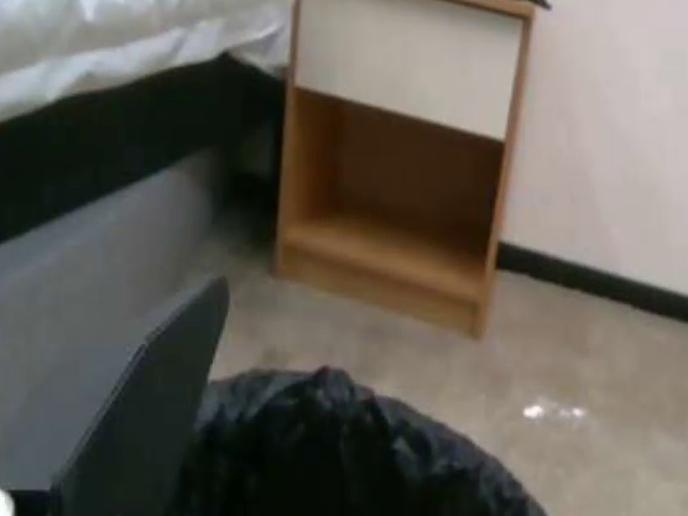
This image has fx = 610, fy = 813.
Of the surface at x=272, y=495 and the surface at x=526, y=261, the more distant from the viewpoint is the surface at x=526, y=261.
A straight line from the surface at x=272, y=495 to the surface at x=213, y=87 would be 29 inches long.
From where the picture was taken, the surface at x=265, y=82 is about 48 inches away.
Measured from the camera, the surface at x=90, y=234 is 30 inches away.
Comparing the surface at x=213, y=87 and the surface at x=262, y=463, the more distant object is the surface at x=213, y=87.
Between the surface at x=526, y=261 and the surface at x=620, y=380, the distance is 14 inches.
